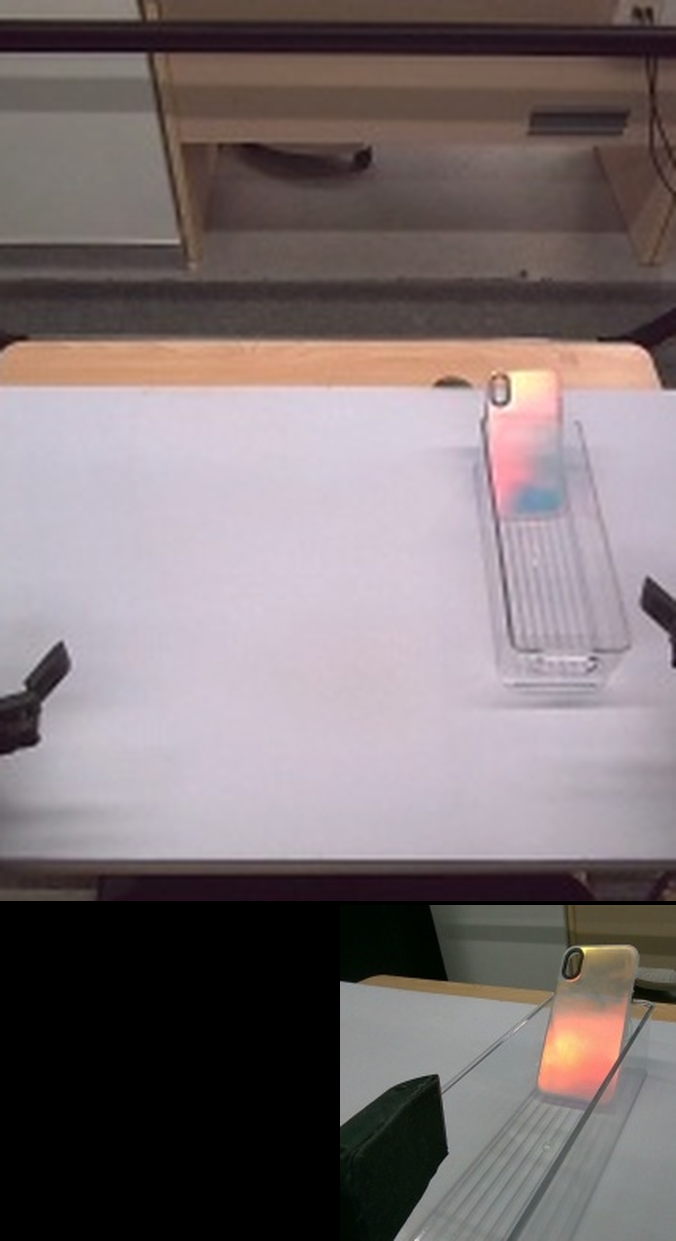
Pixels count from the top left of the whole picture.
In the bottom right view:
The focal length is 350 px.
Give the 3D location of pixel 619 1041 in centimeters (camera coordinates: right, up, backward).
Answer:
(9.6, 2.6, -28.3)

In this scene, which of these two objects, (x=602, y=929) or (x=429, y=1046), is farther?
(x=602, y=929)

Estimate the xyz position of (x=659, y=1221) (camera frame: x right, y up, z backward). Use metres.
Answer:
(0.091, -0.090, -0.196)

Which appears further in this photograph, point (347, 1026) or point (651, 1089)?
point (347, 1026)

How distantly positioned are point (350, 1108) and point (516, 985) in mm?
1487

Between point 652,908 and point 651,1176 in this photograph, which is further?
point 652,908

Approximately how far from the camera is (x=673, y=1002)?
171.3 centimetres

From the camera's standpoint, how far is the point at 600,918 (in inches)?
53.41

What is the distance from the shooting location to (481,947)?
173.6cm

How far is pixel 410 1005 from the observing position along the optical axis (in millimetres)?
567

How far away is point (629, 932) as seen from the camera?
52.13 inches

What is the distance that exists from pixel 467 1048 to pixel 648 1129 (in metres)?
0.238

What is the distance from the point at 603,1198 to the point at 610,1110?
2.27 inches

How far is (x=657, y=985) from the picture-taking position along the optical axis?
1733 mm

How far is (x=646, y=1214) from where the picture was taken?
0.661ft

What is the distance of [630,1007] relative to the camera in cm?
28.5

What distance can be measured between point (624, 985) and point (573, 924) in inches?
50.64
